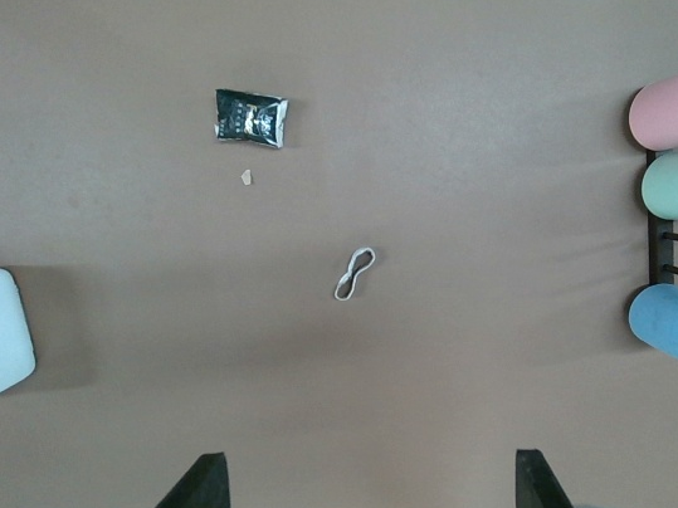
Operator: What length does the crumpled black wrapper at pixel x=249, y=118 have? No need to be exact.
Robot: About 8 cm
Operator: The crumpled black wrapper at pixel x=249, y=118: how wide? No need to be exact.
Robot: About 5 cm
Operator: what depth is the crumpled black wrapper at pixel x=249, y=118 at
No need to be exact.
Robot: About 54 cm
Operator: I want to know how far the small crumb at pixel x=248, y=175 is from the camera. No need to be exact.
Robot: About 58 cm
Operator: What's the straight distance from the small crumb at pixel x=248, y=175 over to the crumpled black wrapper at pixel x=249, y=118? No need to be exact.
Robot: About 7 cm
